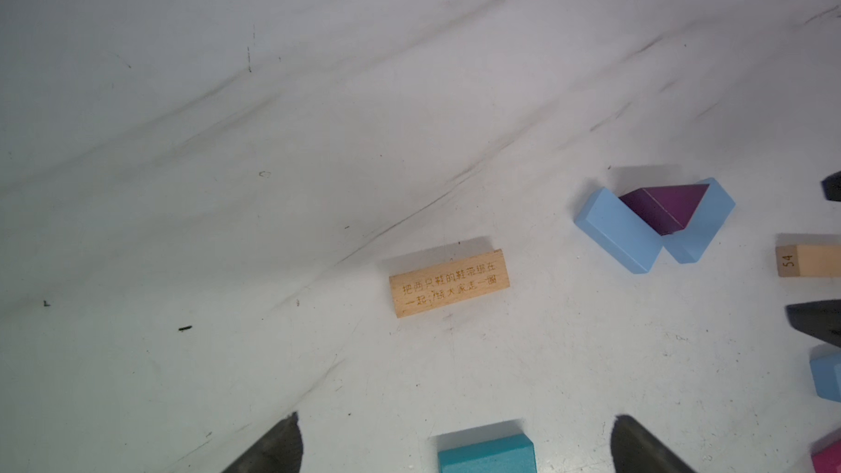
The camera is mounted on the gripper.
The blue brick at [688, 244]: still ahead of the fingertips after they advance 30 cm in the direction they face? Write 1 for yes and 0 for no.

0

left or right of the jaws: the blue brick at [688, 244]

Right

